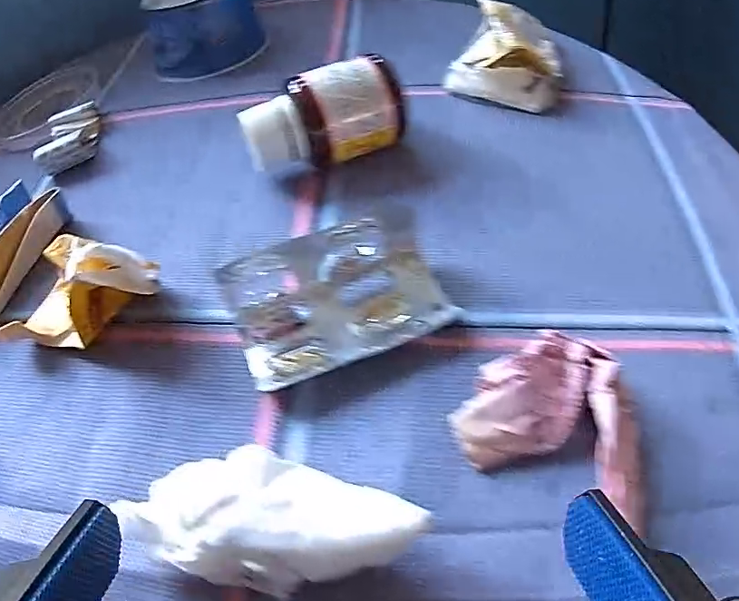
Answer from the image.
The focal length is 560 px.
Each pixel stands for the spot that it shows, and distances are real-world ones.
Euclidean distance the spot at pixel (16, 575) to the spot at pixel (271, 270) - 130mm
the spot at pixel (443, 590) z distance from camera - 138mm
measured depth of the spot at pixel (271, 270) - 186mm
deeper object, the spot at pixel (53, 378) vs the spot at pixel (209, 239) - the spot at pixel (209, 239)
straight-line distance the spot at pixel (165, 382) to the spot at pixel (53, 378) - 53mm
farther one between the spot at pixel (165, 382) and the spot at pixel (684, 96) - the spot at pixel (684, 96)
